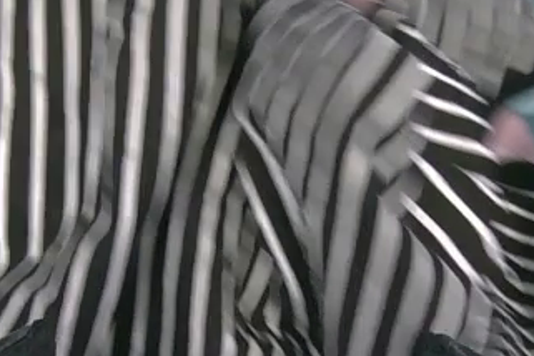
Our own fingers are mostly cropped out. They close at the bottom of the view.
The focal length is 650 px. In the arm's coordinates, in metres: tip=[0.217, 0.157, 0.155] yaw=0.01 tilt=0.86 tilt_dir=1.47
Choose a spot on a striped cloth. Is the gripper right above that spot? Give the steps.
Striped cloth: pixel (98, 125)
Where the gripper would land: (223, 323)
Offset right in the image ≈ -0.036 m
Offset up in the image ≈ 0.056 m
Image right, in the arm's axes = (cos(yaw), sin(yaw)) = (cos(0.01), sin(0.01)) = (1.000, 0.010)
Image up, in the arm's axes = (-sin(yaw), cos(yaw)) = (-0.010, 1.000)
Move = offset right · image right + offset up · image up = -0.036 · (1.000, 0.010) + 0.056 · (-0.010, 1.000) = (-0.037, 0.056) m
Goal = tip + move = (0.217, 0.157) + (-0.037, 0.056) = (0.180, 0.213) m
Length of the move = √((-0.037)² + 0.056²) = 0.067 m
Lined up (within 0.02 m)? 0.067 ≥ 0.02, so no
